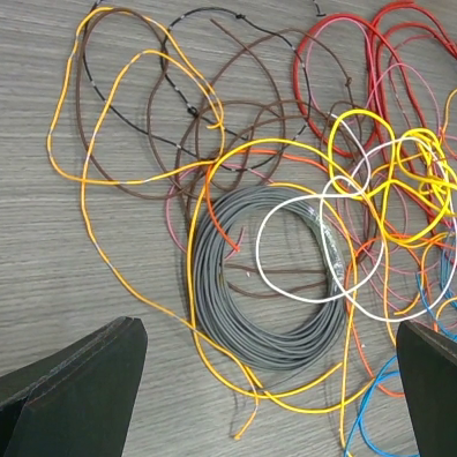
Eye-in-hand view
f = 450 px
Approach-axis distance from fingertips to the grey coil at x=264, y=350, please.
2.5 inches
